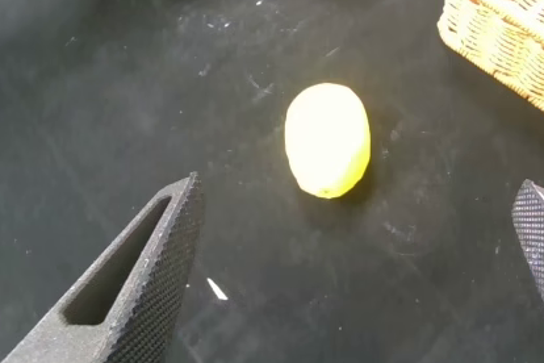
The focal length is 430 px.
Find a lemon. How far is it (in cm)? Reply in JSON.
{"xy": [327, 138], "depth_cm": 29.0}
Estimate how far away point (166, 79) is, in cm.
38.8
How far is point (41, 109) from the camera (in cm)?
40.4
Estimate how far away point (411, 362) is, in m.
0.279
